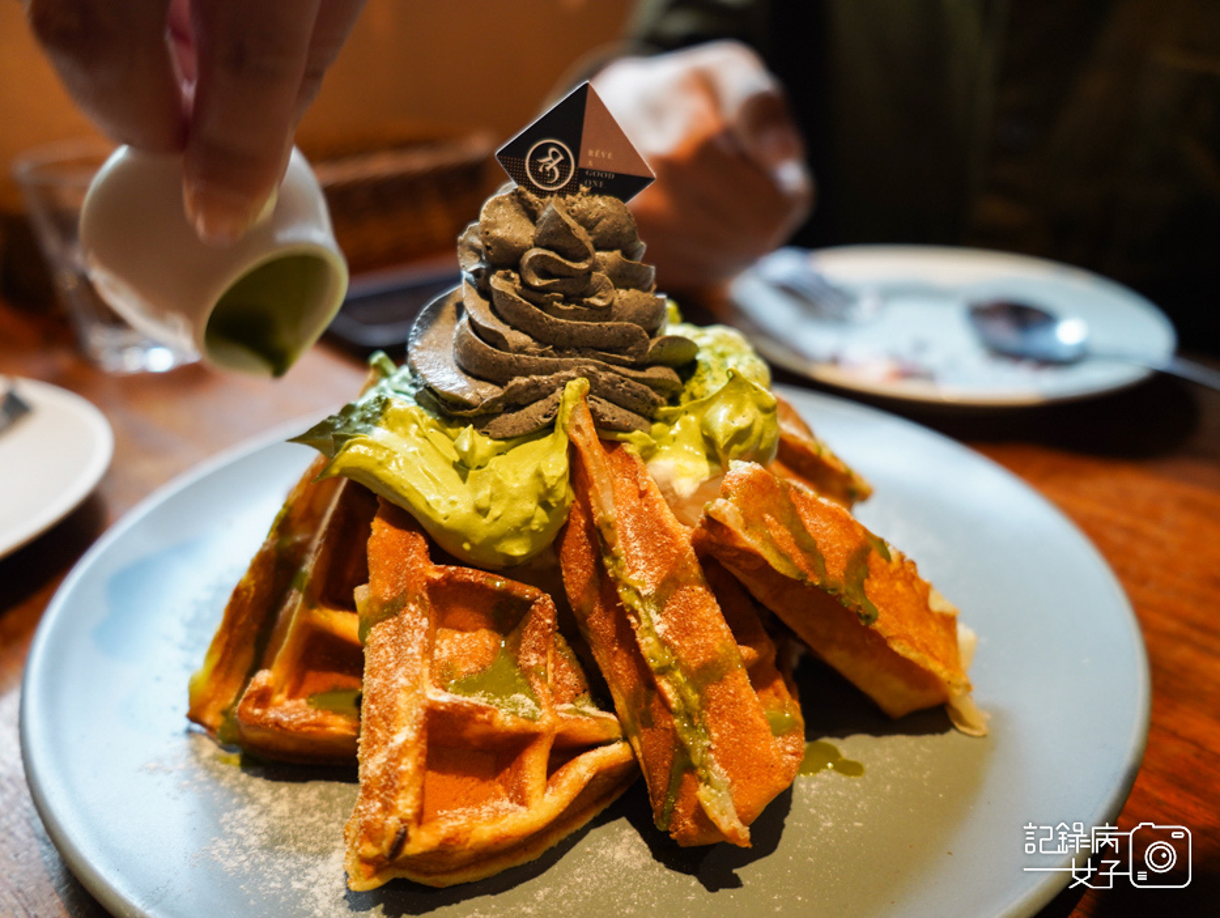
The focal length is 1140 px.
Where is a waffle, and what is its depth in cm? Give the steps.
Location: (674, 653)
Edge pixels: (576, 409), (748, 841)
Apparent span = √((748 − 576)² + (841 − 409)²) = 465 px
Real span ≈ 9.8 cm
Distance from the camera = focal length × real span ÷ apparent span = 1140 × 9.8 ÷ 465 = 24.0 cm
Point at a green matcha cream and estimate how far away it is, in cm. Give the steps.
Location: (534, 468)
Edge pixels: (326, 472), (773, 413)
Apparent span = √((773 − 326)² + (472 − 413)²) = 451 px
Real span ≈ 10.0 cm
Distance from the camera = focal length × real span ÷ apparent span = 1140 × 10.0 ÷ 451 = 25.3 cm
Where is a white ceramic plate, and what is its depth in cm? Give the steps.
Location: (942, 328)
Edge pixels: (738, 317), (1173, 336)
Apparent span = √((1173 − 738)² + (336 − 317)²) = 435 px
Real span ≈ 17.1 cm
Distance from the camera = focal length × real span ÷ apparent span = 1140 × 17.1 ÷ 435 = 44.8 cm
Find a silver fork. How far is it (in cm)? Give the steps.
Location: (816, 288)
Edge pixels: (761, 259), (874, 315)
Apparent span = √((874 − 761)² + (315 − 259)²) = 126 px
Real span ≈ 5.2 cm
Distance from the camera = focal length × real span ÷ apparent span = 1140 × 5.2 ÷ 126 = 47.0 cm
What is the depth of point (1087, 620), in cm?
27.8
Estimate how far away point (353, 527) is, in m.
0.27
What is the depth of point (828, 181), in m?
0.65
